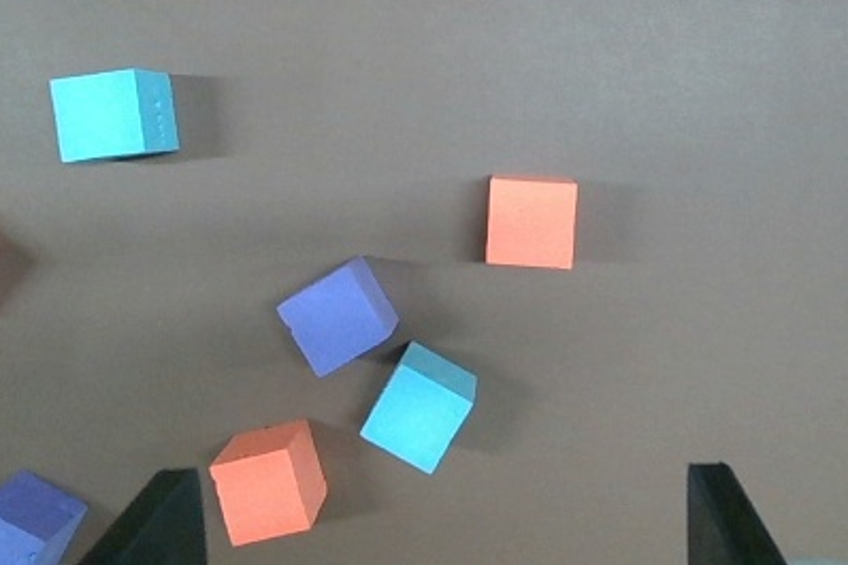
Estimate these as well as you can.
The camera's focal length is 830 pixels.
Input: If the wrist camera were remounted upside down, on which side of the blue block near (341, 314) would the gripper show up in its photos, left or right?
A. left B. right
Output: A.
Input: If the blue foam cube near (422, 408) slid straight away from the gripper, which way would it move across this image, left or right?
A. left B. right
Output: A.
